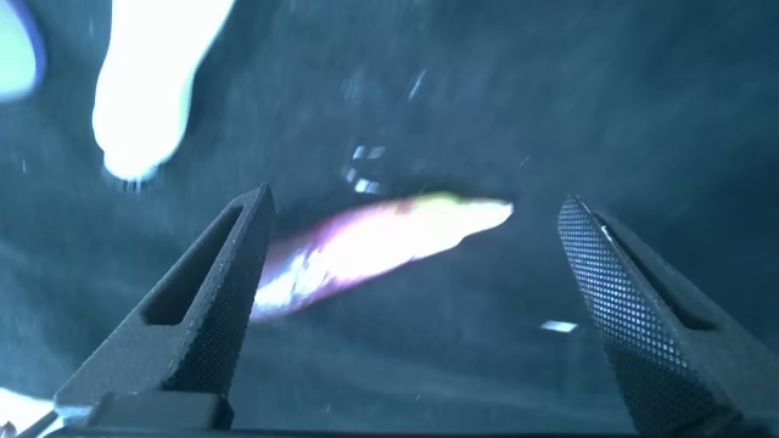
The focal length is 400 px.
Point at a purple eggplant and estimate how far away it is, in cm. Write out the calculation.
Position in the image: (364, 243)
Endpoints: (360, 207), (386, 271)
Apparent size = √((386 - 360)² + (271 - 207)²) = 69 px
Actual size ≈ 3.5 cm
Distance = focal length · actual size / apparent size = 400 · 3.5 / 69 = 20.3 cm
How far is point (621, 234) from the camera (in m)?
0.101
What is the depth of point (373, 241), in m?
0.189
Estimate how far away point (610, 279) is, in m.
0.097
